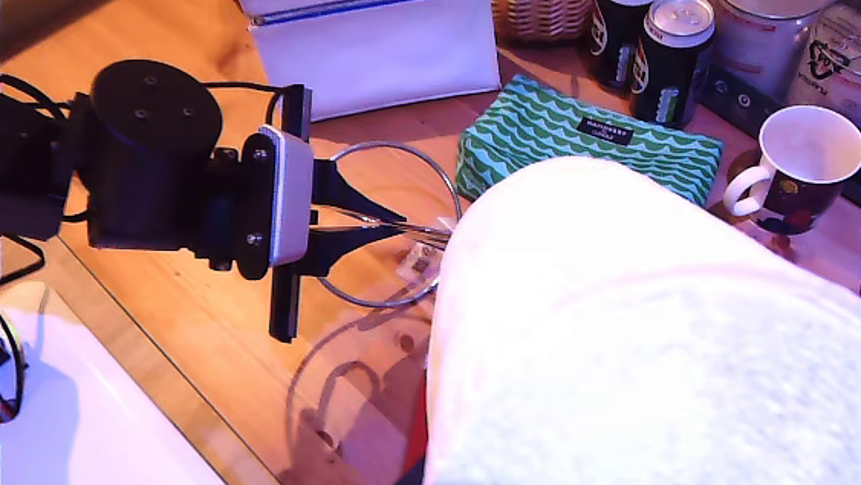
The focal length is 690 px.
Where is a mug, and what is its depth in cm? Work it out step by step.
Position in the image: (814, 147)
Endpoints: (762, 150), (838, 194)
Size in pixels = √((838 − 762)² + (194 − 150)²) = 88 px
True size ≈ 6.8 cm
Distance from the camera = focal length × true size / size in pixels = 690 × 6.8 / 88 = 53.3 cm
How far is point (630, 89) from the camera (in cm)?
68.5
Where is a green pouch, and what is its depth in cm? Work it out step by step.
Position in the image: (531, 124)
Endpoints: (462, 136), (720, 142)
Size in pixels = √((720 − 462)² + (142 − 136)²) = 258 px
True size ≈ 23.7 cm
Distance from the camera = focal length × true size / size in pixels = 690 × 23.7 / 258 = 63.4 cm
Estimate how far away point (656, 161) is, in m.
0.622
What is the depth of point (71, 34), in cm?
79.7
